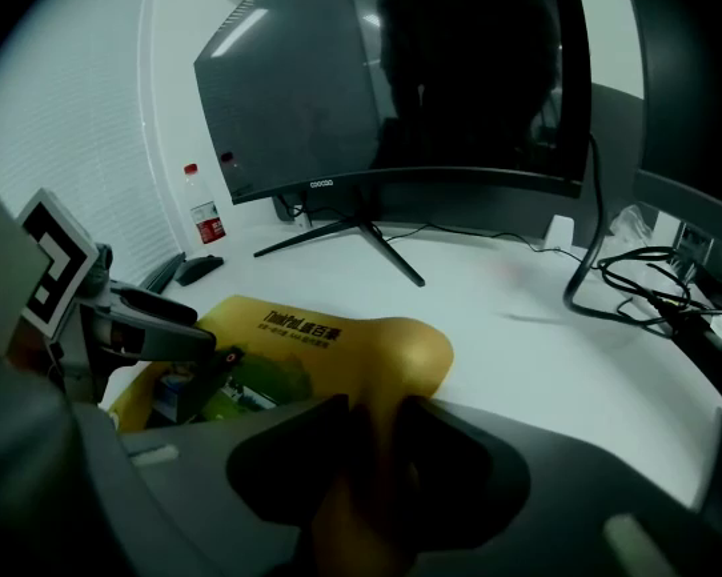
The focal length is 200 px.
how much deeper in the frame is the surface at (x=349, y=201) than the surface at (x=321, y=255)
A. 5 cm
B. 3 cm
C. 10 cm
A
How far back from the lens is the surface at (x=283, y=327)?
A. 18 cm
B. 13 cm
A
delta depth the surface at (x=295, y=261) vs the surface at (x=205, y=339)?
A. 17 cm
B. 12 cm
A
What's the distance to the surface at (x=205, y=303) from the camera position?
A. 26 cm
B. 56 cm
A
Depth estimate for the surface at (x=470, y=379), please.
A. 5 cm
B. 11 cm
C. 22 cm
B
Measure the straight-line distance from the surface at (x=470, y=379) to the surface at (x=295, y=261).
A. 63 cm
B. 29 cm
B
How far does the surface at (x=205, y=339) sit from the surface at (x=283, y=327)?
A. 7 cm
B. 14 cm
A
